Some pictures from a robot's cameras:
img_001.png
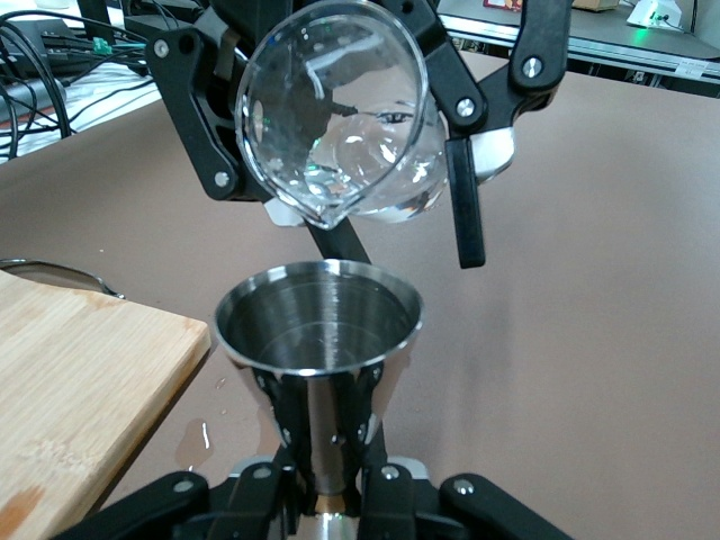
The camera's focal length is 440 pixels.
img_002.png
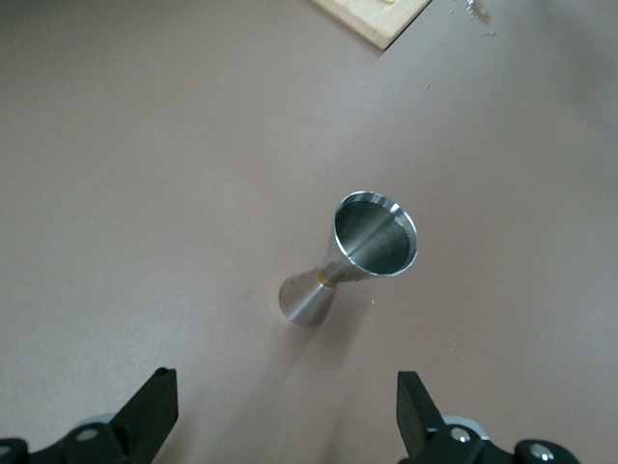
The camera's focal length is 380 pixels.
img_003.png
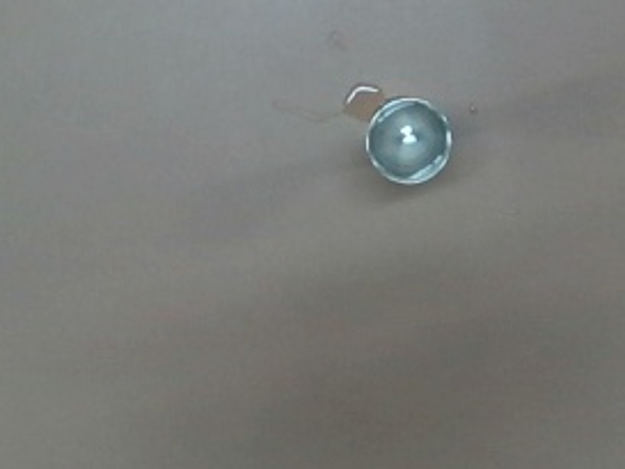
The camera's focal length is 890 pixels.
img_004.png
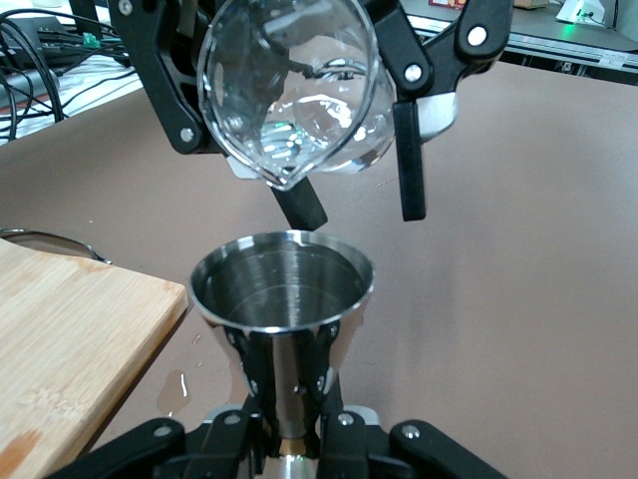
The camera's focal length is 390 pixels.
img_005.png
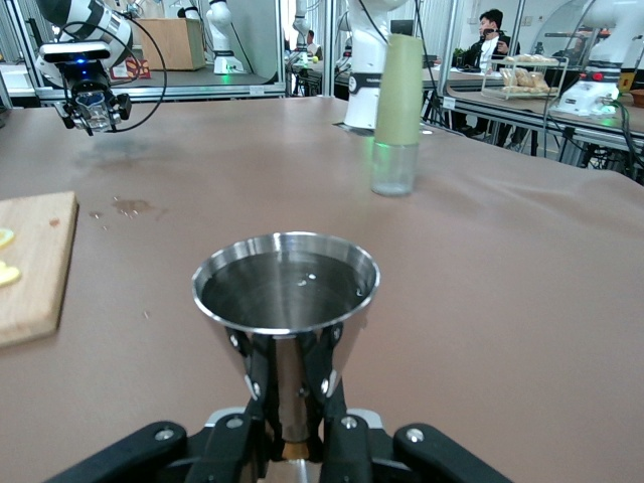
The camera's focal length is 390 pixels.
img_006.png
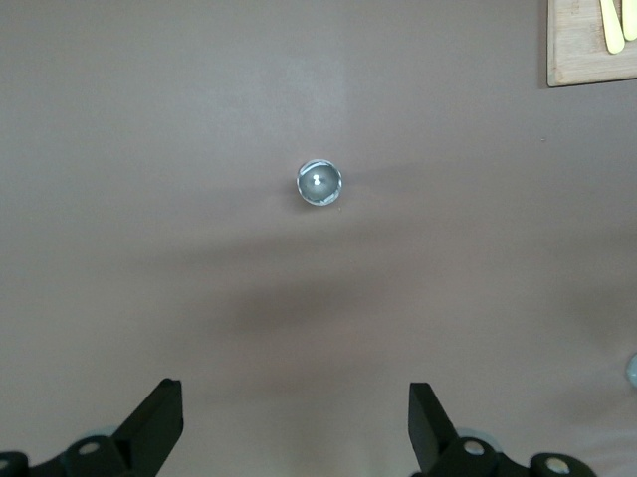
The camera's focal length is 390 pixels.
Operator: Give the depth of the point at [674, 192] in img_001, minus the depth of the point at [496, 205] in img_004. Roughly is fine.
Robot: 104 mm
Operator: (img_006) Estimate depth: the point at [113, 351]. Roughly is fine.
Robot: 543 mm
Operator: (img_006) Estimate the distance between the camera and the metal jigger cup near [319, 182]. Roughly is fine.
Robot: 452 mm
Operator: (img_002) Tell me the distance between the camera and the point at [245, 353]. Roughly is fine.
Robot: 248 mm
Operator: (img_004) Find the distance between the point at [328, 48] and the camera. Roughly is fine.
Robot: 130 mm
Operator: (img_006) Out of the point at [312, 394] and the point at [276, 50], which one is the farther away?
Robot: the point at [312, 394]
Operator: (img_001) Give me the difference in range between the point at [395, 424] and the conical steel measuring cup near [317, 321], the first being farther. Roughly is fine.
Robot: 116 mm
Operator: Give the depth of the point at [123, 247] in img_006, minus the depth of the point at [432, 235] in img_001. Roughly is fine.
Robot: 124 mm
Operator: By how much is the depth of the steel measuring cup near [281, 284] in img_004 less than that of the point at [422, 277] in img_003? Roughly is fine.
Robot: 502 mm
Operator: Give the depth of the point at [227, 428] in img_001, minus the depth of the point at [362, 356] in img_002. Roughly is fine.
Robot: -53 mm
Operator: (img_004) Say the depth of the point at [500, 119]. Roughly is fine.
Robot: 643 mm
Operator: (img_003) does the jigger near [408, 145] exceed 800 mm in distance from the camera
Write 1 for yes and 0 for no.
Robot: 0
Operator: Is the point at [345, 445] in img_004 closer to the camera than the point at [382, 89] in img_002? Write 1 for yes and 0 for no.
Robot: 1
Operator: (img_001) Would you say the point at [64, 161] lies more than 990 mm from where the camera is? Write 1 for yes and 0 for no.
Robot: 0
